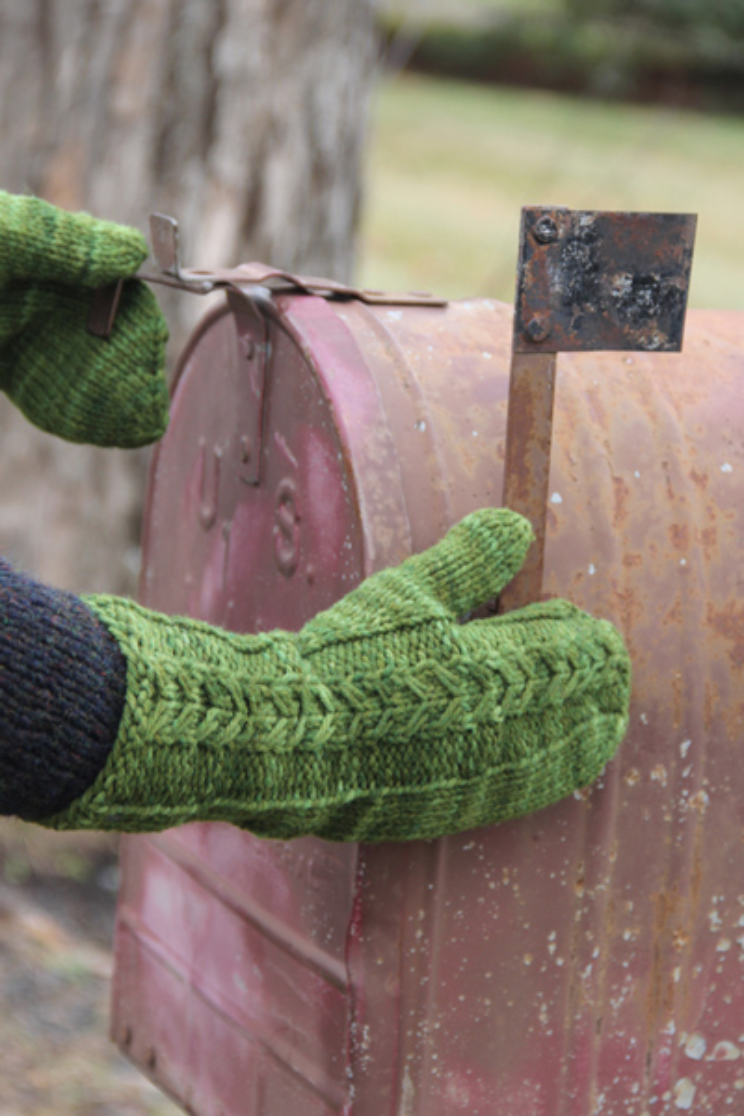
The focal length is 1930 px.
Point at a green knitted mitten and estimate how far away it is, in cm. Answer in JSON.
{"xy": [367, 705], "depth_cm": 75.2}
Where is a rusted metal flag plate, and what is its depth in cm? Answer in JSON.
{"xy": [601, 279], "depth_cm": 80.0}
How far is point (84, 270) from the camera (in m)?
0.849
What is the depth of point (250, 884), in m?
0.902
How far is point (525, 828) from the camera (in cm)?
82.4
